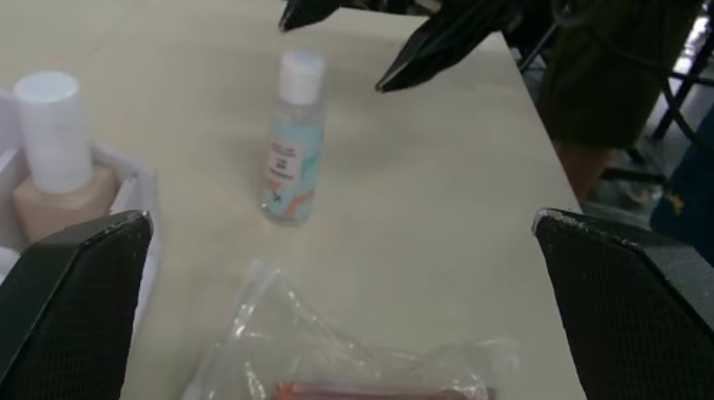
- Should I advise someone starting from the white-capped bottle @ (298,119) to search to the left in the image for the beige bottle @ (66,190)?
- Yes
- A pointer held at the beige bottle @ (66,190) should indicate the white-capped bottle @ (298,119). Which way in the image does it aim horizontally, left or right?
- Right
